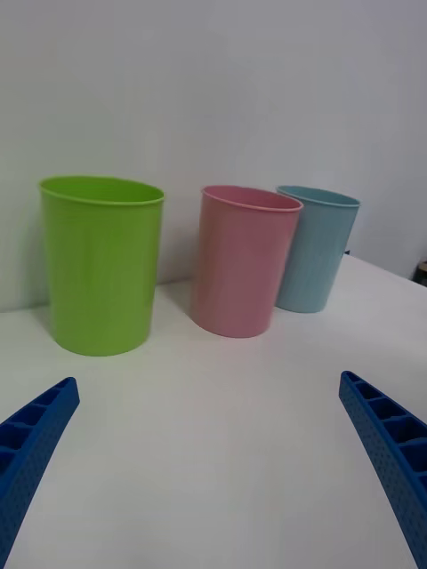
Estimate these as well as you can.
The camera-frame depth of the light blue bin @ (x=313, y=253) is 64.4 cm.
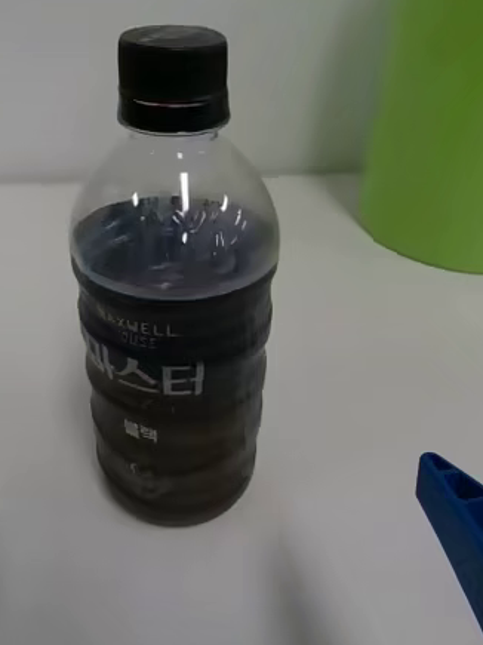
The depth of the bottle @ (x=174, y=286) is 16.6 cm.
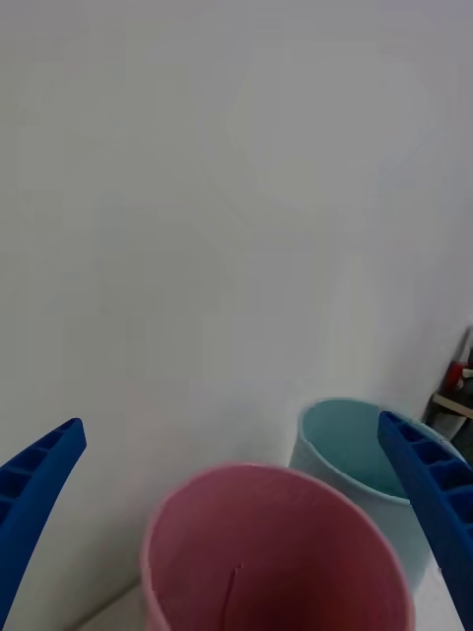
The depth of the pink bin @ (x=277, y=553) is 31.9 cm.
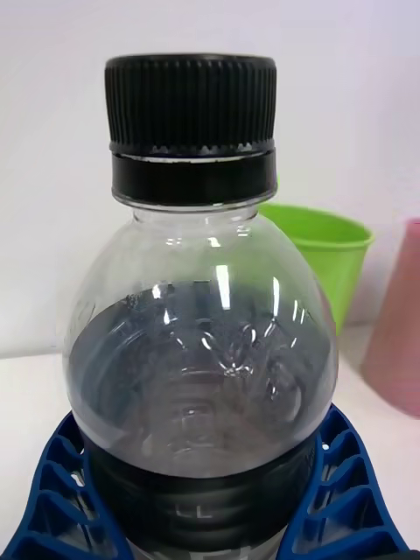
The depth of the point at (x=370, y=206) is 52.7 cm.
